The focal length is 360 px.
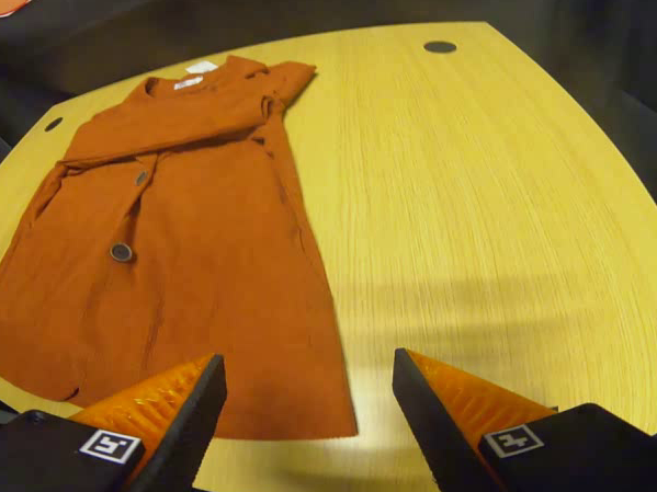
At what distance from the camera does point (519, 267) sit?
0.725 ft

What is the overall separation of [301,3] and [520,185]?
0.55 m

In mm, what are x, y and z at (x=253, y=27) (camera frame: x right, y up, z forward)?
(-140, 474, 545)

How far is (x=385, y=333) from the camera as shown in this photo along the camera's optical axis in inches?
8.49

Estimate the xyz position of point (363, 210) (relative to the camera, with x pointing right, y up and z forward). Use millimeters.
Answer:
(28, 31, 276)

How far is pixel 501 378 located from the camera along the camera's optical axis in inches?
7.26

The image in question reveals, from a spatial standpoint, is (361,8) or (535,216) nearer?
(535,216)

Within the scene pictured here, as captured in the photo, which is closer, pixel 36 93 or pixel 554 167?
pixel 554 167

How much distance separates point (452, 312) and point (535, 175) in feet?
0.54

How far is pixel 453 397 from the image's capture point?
0.10 m

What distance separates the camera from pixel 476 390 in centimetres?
10.7

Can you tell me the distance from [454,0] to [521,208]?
51.6cm

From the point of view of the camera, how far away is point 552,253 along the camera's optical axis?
0.734 feet

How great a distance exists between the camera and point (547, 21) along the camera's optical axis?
1.445 ft

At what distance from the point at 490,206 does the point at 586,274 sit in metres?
0.10

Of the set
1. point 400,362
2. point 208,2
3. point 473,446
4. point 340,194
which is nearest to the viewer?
point 473,446

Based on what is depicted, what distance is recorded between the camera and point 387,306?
8.86 inches
